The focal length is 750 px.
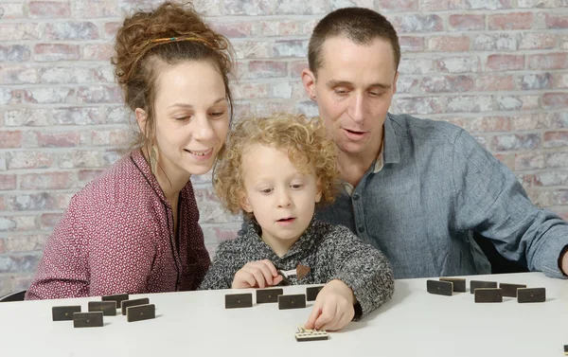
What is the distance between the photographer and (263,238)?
1995 millimetres

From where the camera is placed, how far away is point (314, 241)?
1.92 m

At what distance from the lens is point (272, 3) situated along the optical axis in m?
3.57

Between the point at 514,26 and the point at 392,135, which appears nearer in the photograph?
the point at 392,135

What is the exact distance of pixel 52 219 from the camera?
11.8 feet

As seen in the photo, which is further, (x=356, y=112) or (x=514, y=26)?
(x=514, y=26)

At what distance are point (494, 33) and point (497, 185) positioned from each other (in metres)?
1.72

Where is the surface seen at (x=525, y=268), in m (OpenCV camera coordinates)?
(0.70, 0.26, 2.17)

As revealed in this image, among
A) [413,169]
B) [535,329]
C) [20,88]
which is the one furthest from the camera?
[20,88]

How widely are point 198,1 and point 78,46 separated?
0.60 metres

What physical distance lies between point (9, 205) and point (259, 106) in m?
1.28

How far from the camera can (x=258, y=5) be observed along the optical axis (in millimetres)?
3566

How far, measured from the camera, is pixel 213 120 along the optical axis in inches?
76.3

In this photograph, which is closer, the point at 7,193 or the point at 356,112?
the point at 356,112

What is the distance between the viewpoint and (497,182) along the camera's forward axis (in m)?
2.23

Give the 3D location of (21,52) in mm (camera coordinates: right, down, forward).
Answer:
(-1219, -584, 3488)

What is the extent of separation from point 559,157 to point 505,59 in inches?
23.2

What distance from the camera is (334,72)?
7.23 ft

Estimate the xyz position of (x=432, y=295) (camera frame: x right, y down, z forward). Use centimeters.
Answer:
(33, 26, 167)

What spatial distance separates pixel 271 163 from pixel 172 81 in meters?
0.33

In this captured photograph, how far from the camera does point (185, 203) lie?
2215mm

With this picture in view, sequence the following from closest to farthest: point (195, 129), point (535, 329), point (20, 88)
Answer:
point (535, 329) < point (195, 129) < point (20, 88)

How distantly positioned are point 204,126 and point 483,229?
0.91 meters
